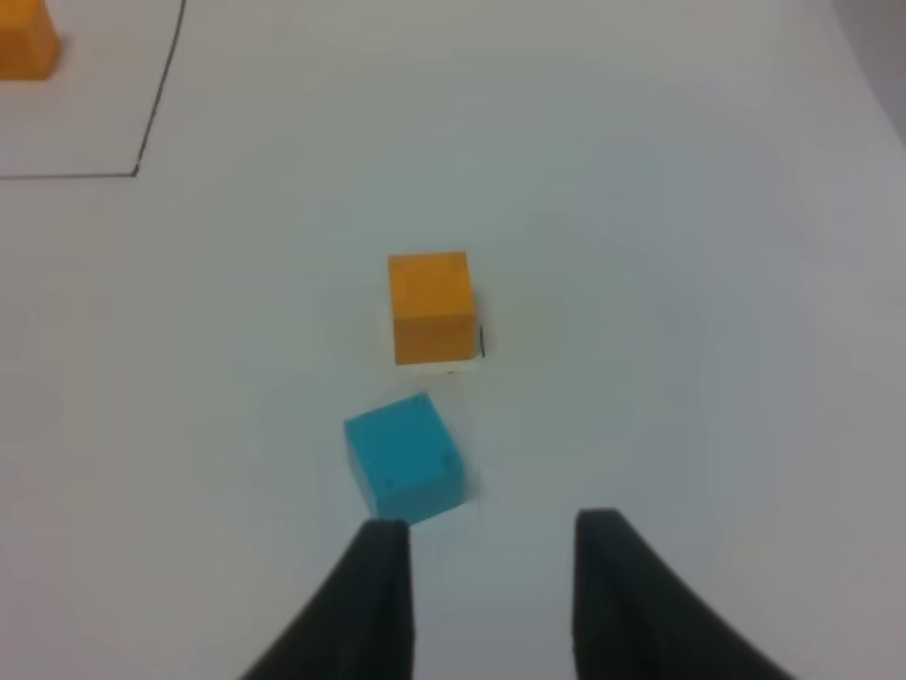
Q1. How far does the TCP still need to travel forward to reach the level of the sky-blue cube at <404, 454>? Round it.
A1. 0.22 metres

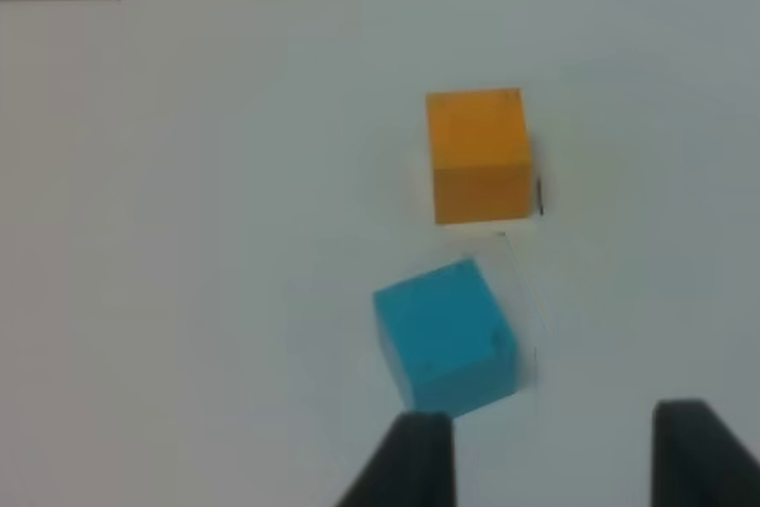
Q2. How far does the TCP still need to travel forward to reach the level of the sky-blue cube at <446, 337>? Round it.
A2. 0.22 metres

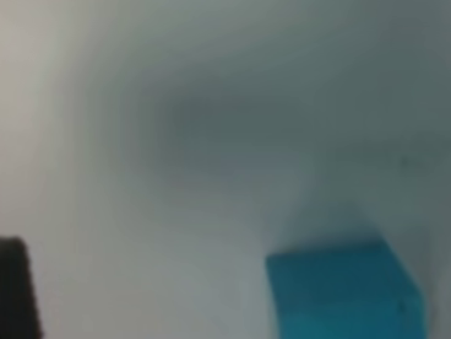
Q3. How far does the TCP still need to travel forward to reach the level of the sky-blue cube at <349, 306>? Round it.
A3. 0.06 metres

